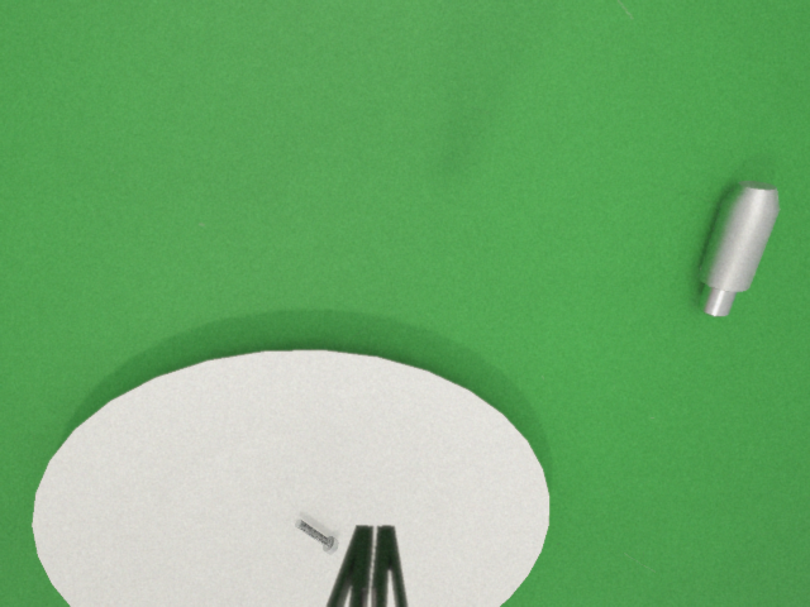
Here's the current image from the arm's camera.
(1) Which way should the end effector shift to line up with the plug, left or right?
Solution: right
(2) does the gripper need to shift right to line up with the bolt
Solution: no
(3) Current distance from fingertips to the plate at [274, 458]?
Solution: 11.7 cm
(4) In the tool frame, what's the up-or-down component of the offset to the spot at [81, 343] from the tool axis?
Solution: 1.5 cm up
